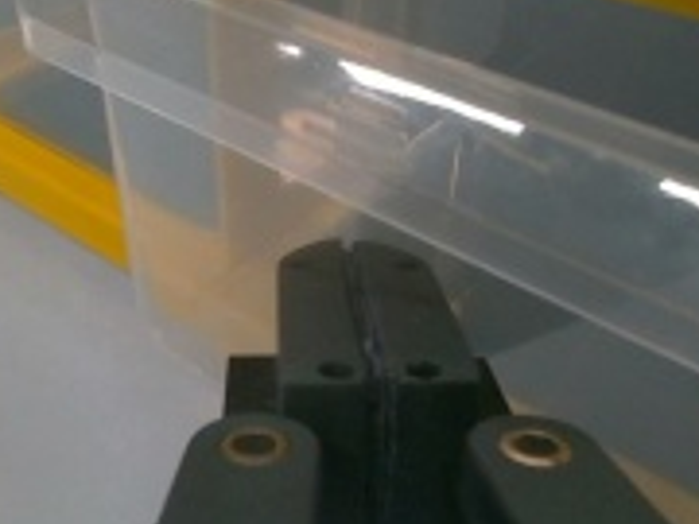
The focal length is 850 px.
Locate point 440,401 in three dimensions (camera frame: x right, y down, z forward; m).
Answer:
(0.008, 0.013, 0.080)

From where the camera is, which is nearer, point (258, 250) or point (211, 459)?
point (211, 459)

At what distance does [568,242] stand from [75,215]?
0.160 meters

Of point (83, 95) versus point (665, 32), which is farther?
point (83, 95)

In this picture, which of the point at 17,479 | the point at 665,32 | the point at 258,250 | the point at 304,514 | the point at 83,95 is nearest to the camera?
the point at 304,514

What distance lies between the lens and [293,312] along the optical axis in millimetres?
93

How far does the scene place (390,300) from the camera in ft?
0.307

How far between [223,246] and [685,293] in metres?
0.084

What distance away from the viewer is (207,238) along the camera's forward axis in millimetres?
139

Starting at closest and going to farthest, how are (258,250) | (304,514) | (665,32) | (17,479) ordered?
(304,514)
(665,32)
(258,250)
(17,479)

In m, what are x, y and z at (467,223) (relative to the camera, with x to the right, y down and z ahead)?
(0.011, -0.004, 0.081)

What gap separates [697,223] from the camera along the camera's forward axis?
0.066 meters

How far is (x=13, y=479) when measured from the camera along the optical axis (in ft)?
0.548

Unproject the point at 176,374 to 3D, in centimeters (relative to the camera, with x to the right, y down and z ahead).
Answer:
(-4.0, 2.6, 19.1)

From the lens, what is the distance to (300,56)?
8.2 centimetres

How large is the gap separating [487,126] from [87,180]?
157 mm

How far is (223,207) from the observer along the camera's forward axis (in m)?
0.127

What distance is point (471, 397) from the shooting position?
0.264ft

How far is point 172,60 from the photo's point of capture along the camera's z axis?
0.092 meters

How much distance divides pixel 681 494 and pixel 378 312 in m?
0.039

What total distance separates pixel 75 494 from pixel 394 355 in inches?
4.21

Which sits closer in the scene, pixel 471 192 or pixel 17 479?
pixel 471 192
